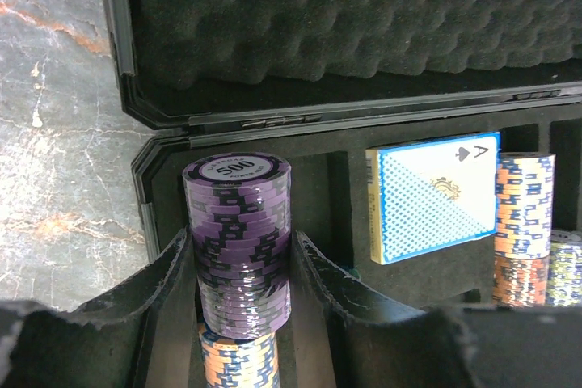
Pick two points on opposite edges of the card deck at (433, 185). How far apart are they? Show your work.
Real span ≈ 6.5 cm
Opposite edges: (428, 141), (442, 248)
Span in pixels = √((442 - 428)² + (248 - 141)²) = 108 px
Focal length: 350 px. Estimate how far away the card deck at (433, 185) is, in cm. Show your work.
Depth = focal length · real span / span in pixels = 350 · 6.5 / 108 = 21.1 cm
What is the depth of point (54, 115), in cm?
18.2
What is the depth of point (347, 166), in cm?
18.9
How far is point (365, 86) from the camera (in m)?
0.183
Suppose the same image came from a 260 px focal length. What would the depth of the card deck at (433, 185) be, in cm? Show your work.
Depth = focal length · real span / span in pixels = 260 · 6.5 / 108 = 15.6 cm
